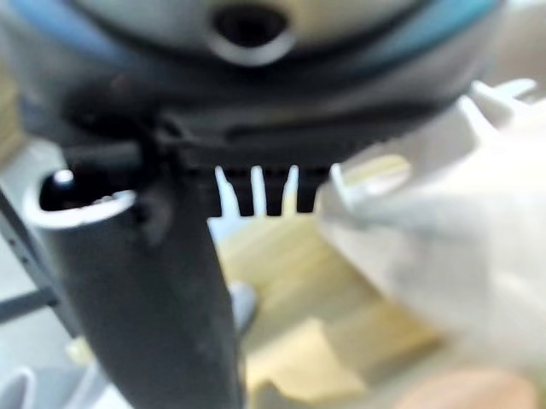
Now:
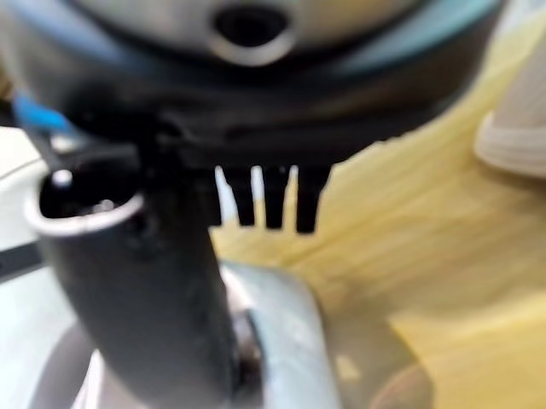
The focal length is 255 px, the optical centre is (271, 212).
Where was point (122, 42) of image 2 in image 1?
on the gripper
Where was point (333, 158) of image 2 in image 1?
on the gripper
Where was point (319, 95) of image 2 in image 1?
on the gripper
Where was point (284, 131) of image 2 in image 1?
on the gripper
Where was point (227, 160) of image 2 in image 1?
on the gripper
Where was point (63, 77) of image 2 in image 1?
on the gripper
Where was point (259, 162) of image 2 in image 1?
on the gripper
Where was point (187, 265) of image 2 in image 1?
on the gripper
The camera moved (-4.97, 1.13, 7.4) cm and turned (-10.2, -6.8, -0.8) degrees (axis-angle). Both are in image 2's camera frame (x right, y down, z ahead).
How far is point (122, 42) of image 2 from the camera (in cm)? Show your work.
Match in image 1: it moves with the camera, so can't triangulate
Depth by eye ~ 4.2 cm
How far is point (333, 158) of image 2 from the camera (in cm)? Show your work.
Match in image 1: it moves with the camera, so can't triangulate
Depth by eye ~ 6.8 cm
